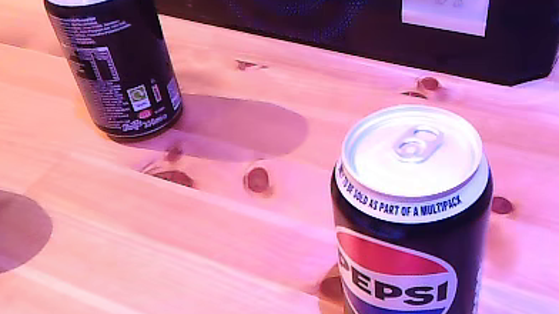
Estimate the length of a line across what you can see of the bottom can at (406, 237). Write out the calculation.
Actual size ≈ 5.8 cm
Edge pixels: (337, 237), (484, 237)
Size in the image = 484 - 337 = 147 px
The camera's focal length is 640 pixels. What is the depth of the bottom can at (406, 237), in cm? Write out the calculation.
Distance = focal length · actual size / size in the image = 640 · 5.8 / 147 = 25.3 cm
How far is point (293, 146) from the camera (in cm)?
43.8
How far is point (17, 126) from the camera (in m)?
0.49
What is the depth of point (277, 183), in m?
0.41
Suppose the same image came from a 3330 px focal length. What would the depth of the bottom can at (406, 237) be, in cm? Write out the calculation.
Distance = focal length · actual size / size in the image = 3330 · 5.8 / 147 = 131.4 cm
